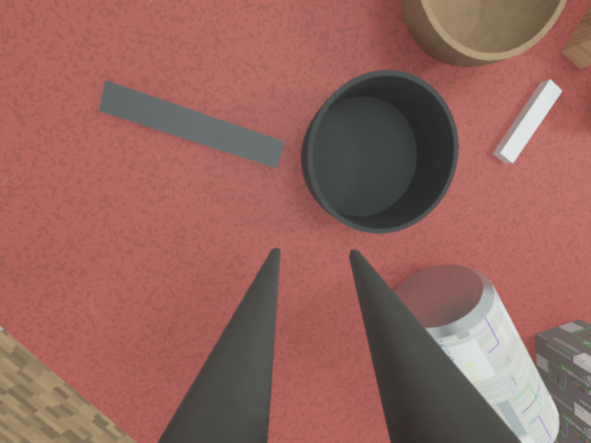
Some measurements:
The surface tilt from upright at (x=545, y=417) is 70 deg.
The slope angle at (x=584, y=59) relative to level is 90 deg.
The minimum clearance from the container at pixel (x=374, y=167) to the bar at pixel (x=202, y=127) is 11 mm.
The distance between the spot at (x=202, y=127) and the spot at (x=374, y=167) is 115 mm.
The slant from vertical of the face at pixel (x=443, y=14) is 90 deg.
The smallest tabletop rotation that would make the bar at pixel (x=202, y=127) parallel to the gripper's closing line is 16 deg.
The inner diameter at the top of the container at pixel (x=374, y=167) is 83 mm.
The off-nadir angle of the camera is 13 deg.
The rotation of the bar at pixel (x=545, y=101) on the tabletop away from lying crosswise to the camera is 58 deg.
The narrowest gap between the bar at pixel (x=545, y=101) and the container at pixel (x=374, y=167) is 61 mm.
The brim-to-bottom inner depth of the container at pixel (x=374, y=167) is 34 mm.
